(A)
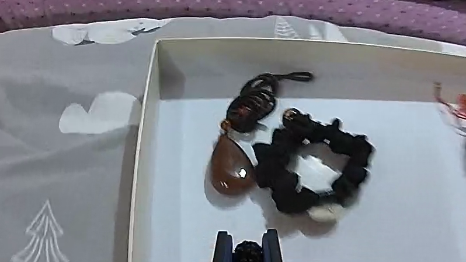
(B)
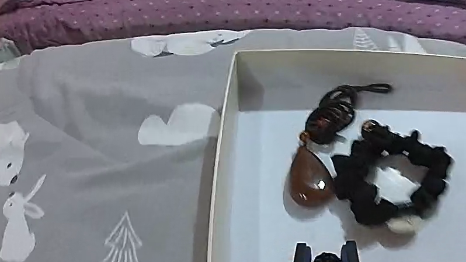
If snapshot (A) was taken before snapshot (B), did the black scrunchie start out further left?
yes
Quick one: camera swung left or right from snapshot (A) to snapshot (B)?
left
